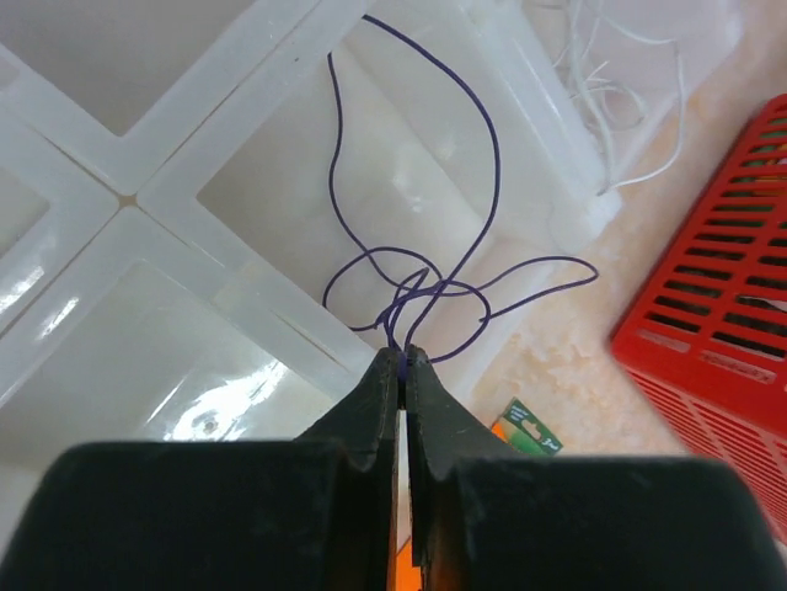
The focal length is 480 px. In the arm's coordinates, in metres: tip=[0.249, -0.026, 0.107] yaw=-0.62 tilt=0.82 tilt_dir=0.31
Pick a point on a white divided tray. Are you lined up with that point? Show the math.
White divided tray: at (143, 345)
Going straight down, the gripper lands at: (298, 296)
Offset right in the image ≈ -0.068 m
Offset up in the image ≈ -0.012 m
Image right, in the arm's axes = (cos(yaw), sin(yaw)) = (cos(-0.62), sin(-0.62)) = (0.814, -0.581)
Image up, in the arm's axes = (-sin(yaw), cos(yaw)) = (0.581, 0.814)
Move = offset right * image right + offset up * image up = -0.068 * (0.814, -0.581) + (-0.012) * (0.581, 0.814) = (-0.062, 0.030) m
New position = tip + move = (0.249, -0.026) + (-0.062, 0.030) = (0.187, 0.004) m
Length of the move = sqrt((-0.062)^2 + 0.030^2) = 0.069 m
Lined up (within 0.02 m)? 0.069 >= 0.02, so no
